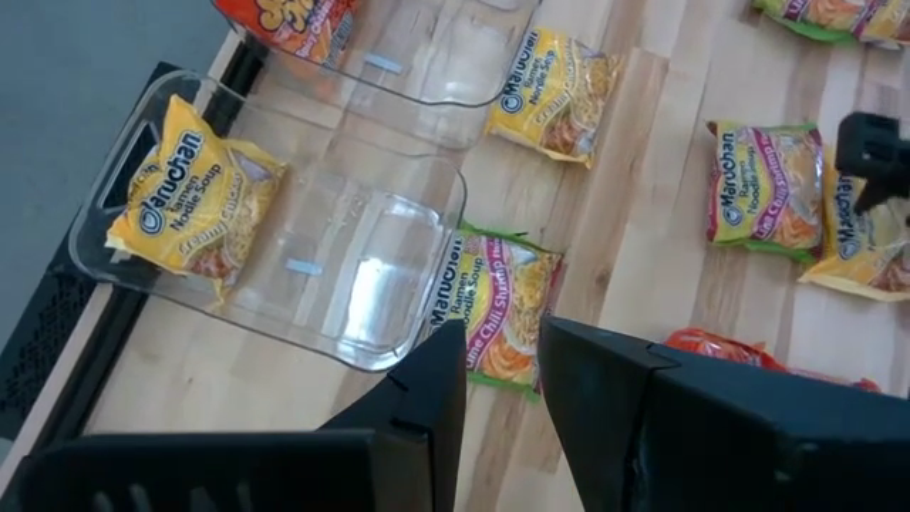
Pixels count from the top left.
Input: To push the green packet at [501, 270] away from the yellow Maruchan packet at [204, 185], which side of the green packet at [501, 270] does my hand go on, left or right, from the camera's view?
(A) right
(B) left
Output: B
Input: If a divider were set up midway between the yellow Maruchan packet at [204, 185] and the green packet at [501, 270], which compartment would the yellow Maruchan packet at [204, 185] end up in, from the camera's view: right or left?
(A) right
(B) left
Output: B
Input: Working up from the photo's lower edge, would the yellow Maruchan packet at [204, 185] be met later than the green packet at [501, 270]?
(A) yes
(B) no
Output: A
